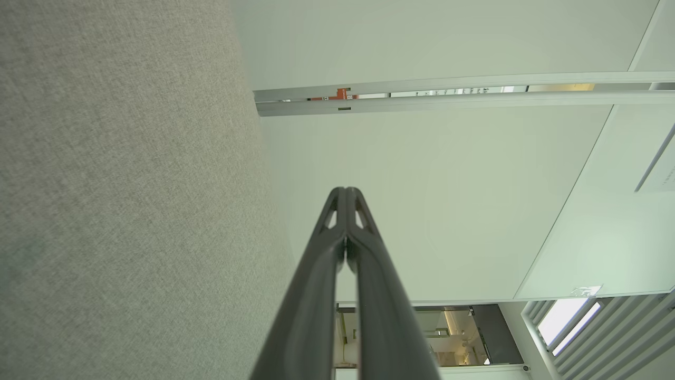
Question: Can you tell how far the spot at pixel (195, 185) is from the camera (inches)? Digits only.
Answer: 8.9

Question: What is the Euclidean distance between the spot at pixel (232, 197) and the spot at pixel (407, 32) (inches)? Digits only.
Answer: 21.9

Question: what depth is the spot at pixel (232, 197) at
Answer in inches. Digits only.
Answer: 11.3

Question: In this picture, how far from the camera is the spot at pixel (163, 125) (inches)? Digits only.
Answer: 7.5

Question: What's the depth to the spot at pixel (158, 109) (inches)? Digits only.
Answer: 7.3

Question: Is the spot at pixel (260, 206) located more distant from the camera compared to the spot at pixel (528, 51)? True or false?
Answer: False

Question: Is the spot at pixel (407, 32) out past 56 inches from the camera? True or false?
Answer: False

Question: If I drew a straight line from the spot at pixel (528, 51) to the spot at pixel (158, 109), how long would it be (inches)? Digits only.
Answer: 30.1

